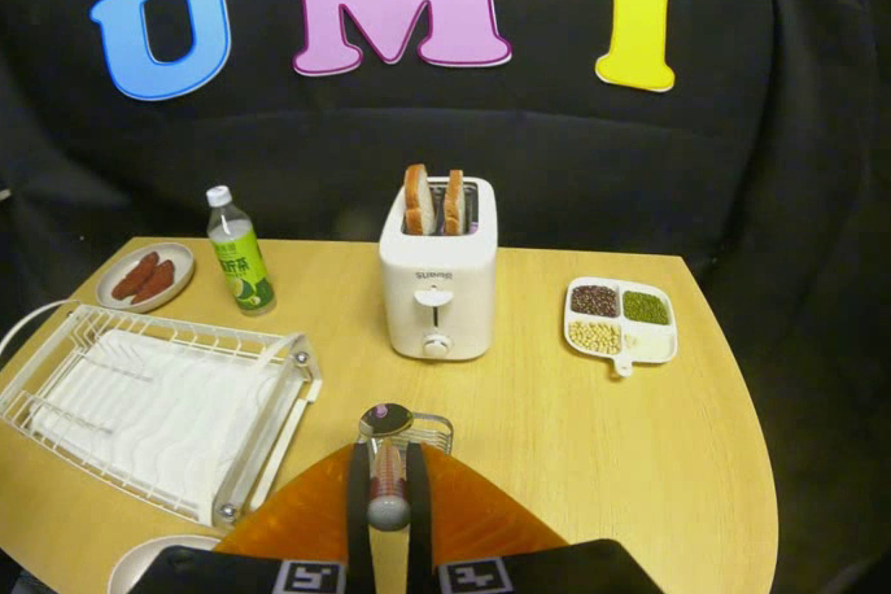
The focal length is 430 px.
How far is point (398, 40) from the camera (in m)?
0.563
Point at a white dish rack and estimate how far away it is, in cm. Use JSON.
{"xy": [165, 401], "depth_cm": 45.0}
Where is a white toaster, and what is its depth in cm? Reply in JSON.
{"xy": [436, 265], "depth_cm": 39.8}
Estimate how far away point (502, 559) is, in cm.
6.7
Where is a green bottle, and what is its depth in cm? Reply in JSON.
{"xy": [228, 222], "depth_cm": 50.9}
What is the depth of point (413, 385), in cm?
45.7
